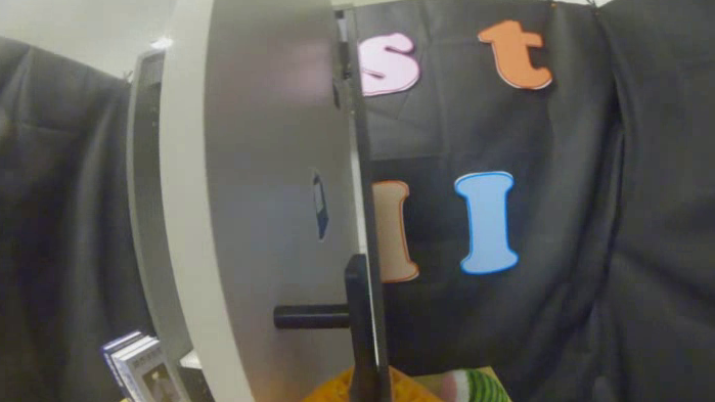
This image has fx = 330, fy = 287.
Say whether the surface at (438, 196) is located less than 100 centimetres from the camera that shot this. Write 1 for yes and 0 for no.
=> 1
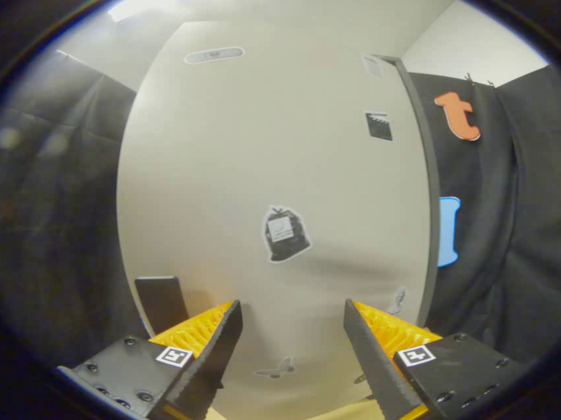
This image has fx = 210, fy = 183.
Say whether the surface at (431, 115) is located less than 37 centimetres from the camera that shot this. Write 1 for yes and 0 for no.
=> 0
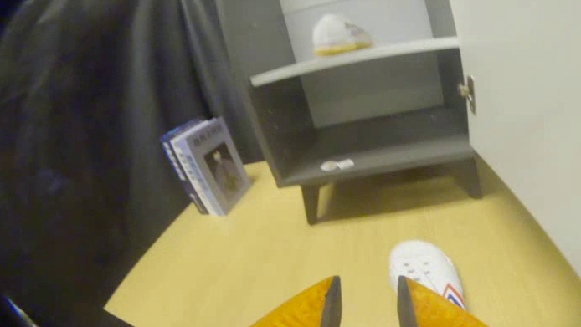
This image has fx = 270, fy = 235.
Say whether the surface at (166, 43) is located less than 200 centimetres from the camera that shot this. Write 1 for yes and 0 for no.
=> 1
